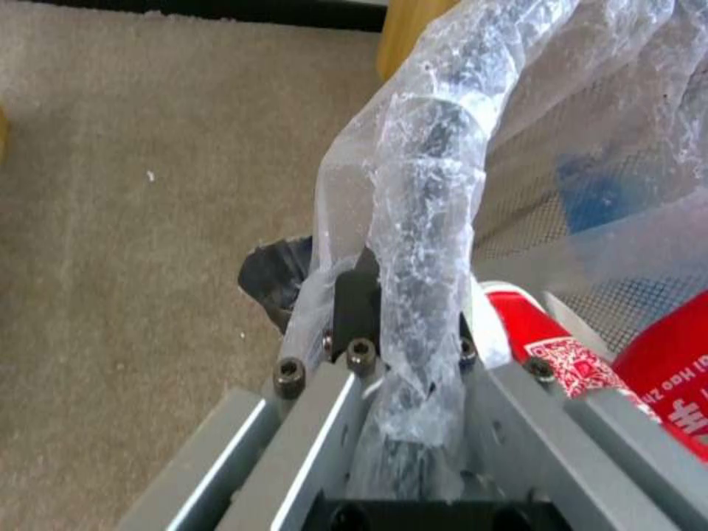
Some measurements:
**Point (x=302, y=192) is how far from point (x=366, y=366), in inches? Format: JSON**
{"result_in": 23.7}

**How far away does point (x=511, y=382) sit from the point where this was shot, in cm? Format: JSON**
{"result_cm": 8.8}

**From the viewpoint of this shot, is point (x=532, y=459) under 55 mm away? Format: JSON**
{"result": false}

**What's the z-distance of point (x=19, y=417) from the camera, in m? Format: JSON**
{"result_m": 0.384}

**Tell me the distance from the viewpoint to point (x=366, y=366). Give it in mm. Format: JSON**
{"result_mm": 105}

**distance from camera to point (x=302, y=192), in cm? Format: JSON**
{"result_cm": 68.6}

